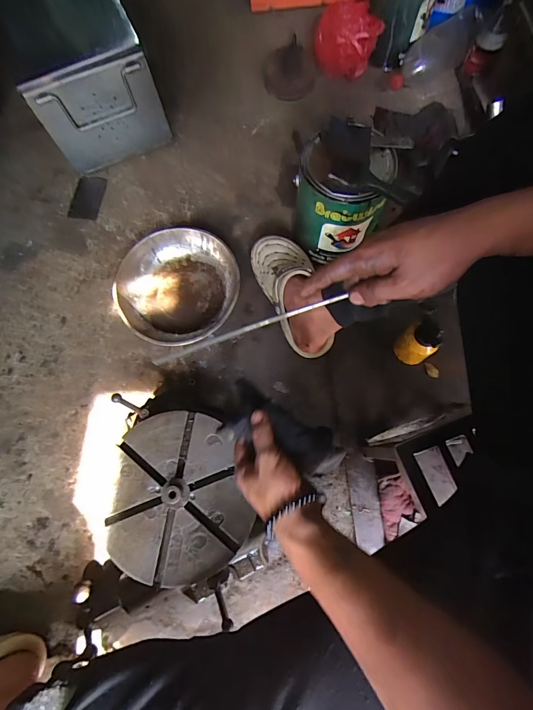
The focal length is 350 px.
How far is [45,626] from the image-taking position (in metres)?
0.609

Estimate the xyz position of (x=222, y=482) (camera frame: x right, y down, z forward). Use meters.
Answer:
(-0.068, 0.196, 0.542)

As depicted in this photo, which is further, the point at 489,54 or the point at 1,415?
the point at 489,54

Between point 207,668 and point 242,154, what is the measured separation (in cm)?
104.6

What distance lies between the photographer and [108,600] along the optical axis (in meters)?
0.578

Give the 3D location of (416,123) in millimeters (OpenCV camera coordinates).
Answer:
(395, -610, 933)

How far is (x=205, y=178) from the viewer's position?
0.915m

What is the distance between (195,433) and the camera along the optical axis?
567 mm

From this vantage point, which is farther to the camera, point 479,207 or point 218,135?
point 218,135

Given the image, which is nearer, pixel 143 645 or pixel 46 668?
pixel 143 645

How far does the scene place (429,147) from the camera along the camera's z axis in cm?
90.0

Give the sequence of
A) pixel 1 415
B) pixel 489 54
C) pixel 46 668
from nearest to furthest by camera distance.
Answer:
pixel 46 668 < pixel 1 415 < pixel 489 54

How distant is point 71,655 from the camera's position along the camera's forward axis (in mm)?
587

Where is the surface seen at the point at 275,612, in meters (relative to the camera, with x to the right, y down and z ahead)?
(0.011, 0.299, 0.410)

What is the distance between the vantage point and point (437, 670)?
22.5 cm

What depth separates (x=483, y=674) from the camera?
0.226 meters

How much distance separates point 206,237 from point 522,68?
76.3 cm

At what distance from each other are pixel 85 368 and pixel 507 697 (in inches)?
30.57

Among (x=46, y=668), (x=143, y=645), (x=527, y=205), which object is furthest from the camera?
(x=46, y=668)

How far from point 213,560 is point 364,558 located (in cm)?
28.0

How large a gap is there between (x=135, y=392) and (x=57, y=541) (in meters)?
0.301

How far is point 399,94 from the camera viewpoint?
95.0 centimetres

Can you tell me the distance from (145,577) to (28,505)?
1.064ft
